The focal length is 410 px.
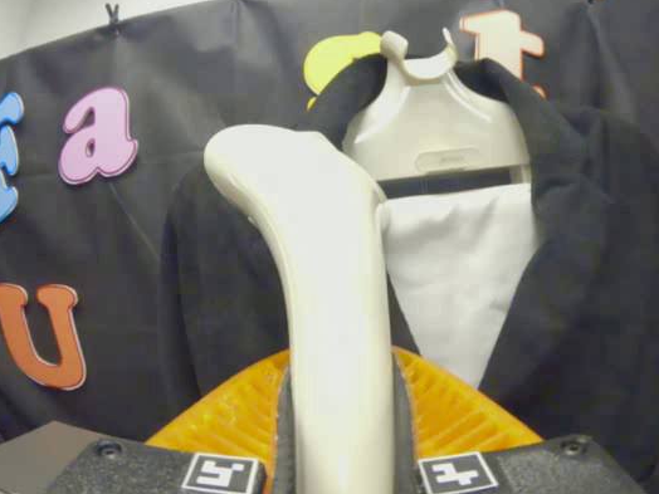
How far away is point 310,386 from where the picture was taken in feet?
0.36

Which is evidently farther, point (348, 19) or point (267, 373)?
point (348, 19)

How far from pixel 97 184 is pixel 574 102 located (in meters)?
0.99

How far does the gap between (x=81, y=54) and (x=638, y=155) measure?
1.03 m

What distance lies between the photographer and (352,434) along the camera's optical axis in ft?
0.33

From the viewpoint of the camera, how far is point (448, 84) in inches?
10.53

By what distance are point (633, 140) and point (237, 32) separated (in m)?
0.74

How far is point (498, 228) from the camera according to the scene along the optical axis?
0.24 m

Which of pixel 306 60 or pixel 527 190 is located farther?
pixel 306 60

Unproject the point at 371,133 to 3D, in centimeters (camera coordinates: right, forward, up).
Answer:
(2.9, 26.8, 8.9)

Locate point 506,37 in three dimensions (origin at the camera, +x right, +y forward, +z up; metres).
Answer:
(0.353, 0.644, 0.467)

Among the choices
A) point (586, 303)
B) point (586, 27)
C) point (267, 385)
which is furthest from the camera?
point (586, 27)

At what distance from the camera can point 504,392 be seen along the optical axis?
0.21 m

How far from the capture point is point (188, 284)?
0.27 meters

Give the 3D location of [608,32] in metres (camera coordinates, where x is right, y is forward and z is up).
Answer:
(0.616, 0.603, 0.513)

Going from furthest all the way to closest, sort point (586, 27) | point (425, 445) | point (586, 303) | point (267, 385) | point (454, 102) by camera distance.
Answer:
point (586, 27) → point (454, 102) → point (586, 303) → point (267, 385) → point (425, 445)

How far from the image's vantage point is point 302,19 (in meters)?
0.69

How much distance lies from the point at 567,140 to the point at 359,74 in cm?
16.3

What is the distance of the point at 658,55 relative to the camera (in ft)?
1.62

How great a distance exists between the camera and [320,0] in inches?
26.92

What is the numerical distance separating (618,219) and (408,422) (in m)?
0.23

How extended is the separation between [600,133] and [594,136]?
1.1 cm
